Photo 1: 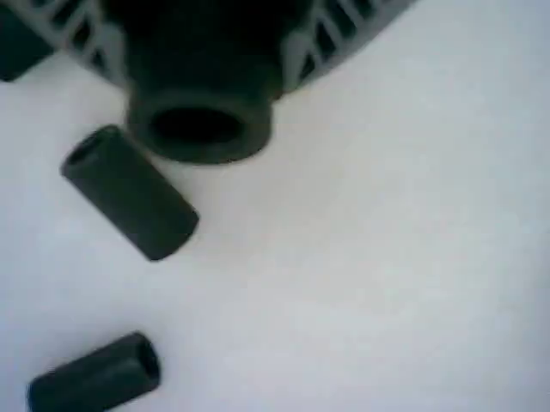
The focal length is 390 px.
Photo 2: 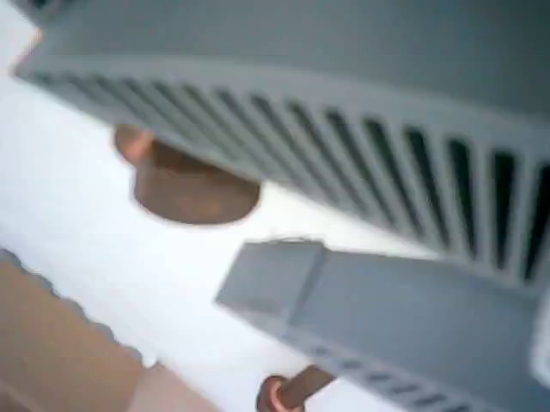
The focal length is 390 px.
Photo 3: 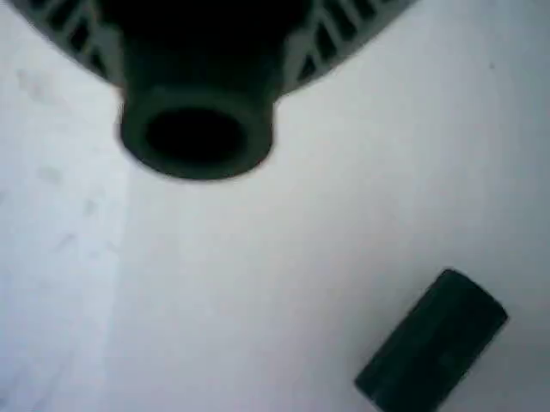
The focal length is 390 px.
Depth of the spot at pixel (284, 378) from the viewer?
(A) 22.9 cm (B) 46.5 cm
A
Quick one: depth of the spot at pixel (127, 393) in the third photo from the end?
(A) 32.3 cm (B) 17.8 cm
B
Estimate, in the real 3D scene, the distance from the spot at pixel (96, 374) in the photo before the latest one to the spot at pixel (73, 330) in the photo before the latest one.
2.4 cm
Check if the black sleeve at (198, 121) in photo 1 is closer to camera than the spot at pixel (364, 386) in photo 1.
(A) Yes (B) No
A
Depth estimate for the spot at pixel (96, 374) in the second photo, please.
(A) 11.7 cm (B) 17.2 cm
B
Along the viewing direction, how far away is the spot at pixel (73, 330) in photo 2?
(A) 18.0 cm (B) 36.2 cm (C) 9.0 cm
A
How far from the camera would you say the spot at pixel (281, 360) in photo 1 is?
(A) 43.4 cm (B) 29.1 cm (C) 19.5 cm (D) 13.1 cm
C
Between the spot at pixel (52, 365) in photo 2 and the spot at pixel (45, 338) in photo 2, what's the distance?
1.3 cm
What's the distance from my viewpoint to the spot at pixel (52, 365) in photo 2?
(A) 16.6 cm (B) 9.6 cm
A
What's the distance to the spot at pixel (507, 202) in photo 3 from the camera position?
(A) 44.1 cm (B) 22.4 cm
B
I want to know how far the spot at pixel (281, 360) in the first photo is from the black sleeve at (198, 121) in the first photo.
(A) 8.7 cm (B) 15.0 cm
B
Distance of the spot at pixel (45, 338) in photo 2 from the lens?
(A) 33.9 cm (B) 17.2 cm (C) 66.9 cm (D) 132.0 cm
B
